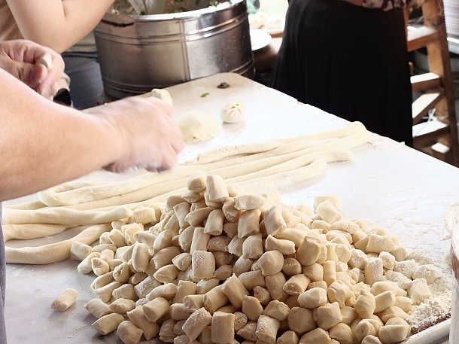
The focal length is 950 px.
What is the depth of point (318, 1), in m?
2.089
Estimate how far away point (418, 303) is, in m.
1.314
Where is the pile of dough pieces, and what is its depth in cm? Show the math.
Pixel: (254, 283)
Endpoints: (74, 256), (426, 298)
Apparent size = √((426 - 74)² + (298 - 256)²) = 354 px
Actual size ≈ 48.9 cm
Depth = focal length · actual size / apparent size = 950 · 48.9 / 354 = 131.2 cm
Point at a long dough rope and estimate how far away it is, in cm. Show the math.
Pixel: (121, 204)
Endpoints: (7, 231), (371, 135)
Apparent size = √((371 - 7)² + (231 - 135)²) = 376 px
Actual size ≈ 65.0 cm
Depth = focal length · actual size / apparent size = 950 · 65.0 / 376 = 164.2 cm
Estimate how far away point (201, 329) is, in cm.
127.1
